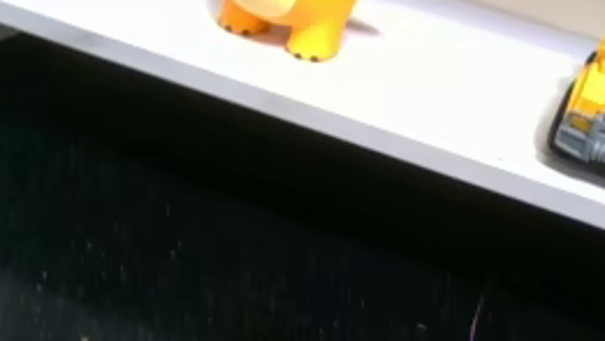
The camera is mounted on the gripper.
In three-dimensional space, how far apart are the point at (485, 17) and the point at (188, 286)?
~0.231 meters
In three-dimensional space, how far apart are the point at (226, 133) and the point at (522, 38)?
~0.190 meters
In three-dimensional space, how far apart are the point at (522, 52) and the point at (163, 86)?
~0.243 meters
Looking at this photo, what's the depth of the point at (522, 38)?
~0.420 meters
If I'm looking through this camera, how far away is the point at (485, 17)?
~0.442 meters
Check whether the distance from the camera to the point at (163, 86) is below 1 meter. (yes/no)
yes
